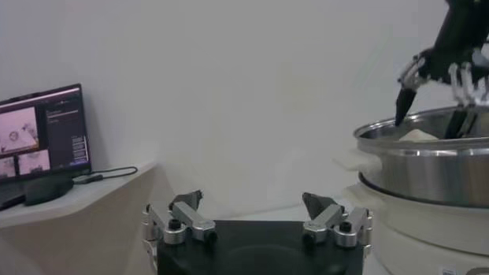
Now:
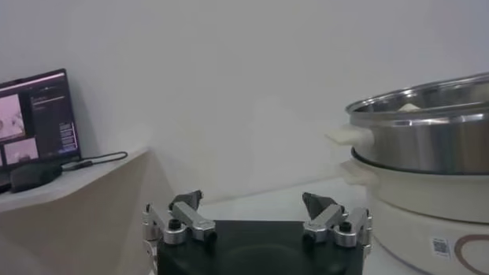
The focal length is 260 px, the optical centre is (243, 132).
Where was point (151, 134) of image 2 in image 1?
[160, 149]
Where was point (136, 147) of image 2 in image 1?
[145, 162]
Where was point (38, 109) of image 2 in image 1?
[52, 122]
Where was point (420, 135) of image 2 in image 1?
[428, 166]
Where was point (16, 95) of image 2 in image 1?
[32, 108]
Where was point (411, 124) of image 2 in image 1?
[419, 154]
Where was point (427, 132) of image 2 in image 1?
[436, 163]
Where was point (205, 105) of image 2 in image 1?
[214, 122]
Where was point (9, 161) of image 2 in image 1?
[21, 172]
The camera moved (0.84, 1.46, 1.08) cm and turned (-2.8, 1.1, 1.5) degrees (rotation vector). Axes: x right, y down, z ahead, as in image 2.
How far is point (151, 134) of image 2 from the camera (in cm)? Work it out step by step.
Same point in image 1: (160, 149)
Lens distortion: small
With the camera's turn undone = (160, 149) rotated by (2.8, -1.1, -1.5) degrees = (155, 139)
Parallax in y = 139 − 134 = 5 px, too small to triangulate
Depth by eye ≈ 74.0 cm
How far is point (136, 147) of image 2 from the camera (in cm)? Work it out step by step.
Same point in image 1: (145, 162)
Lens distortion: small
With the camera's turn undone = (145, 162) rotated by (2.8, -1.1, -1.5) degrees = (140, 152)
Parallax in y = 152 − 147 = 5 px, too small to triangulate
Depth by eye ≈ 74.9 cm
